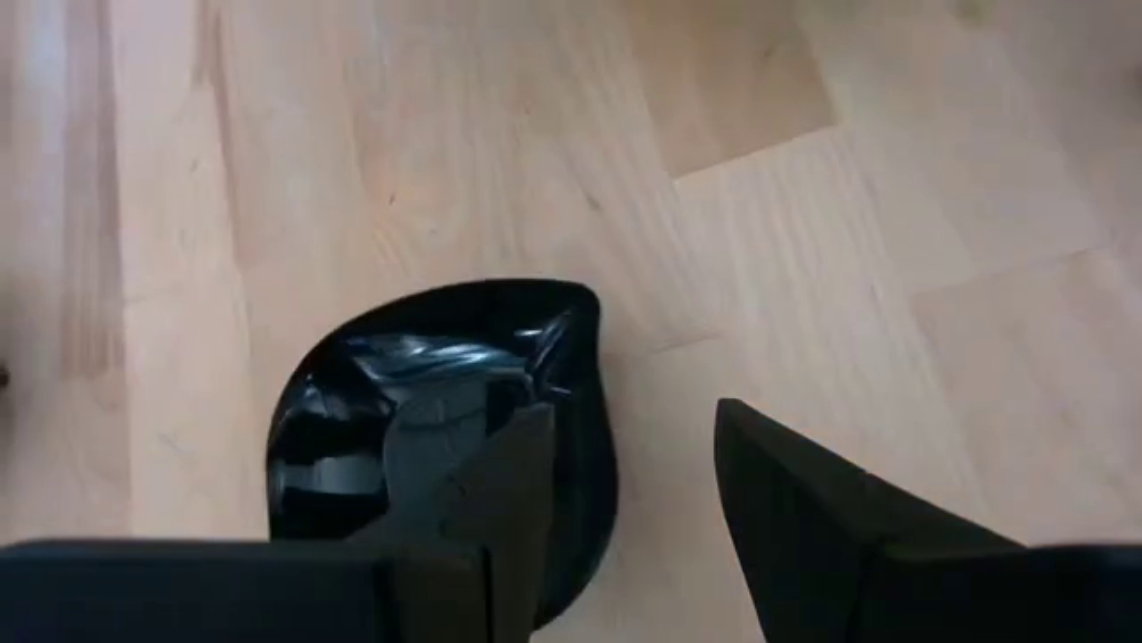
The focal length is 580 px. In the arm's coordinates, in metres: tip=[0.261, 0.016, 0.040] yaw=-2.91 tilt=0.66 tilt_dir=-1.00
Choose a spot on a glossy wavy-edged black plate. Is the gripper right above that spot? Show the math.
Glossy wavy-edged black plate: pixel (477, 349)
Going straight down, the gripper lands at: (656, 438)
Offset right in the picture ≈ -0.039 m
Offset up in the picture ≈ 0.019 m
Picture right, in the arm's axes = (cos(yaw), sin(yaw)) = (cos(-2.91), sin(-2.91)) = (-0.973, -0.230)
Picture up, in the arm's axes = (-sin(yaw), cos(yaw)) = (0.230, -0.973)
Move = offset right × picture right + offset up × picture up = -0.039 × (-0.973, -0.230) + 0.019 × (0.230, -0.973) = (0.042, -0.010) m
New position = tip + move = (0.261, 0.016) + (0.042, -0.010) = (0.303, 0.006) m
Distance to move = √(0.042² + (-0.010)²) = 0.043 m
Lined up (within 0.02 m)? 0.043 ≥ 0.02, so no
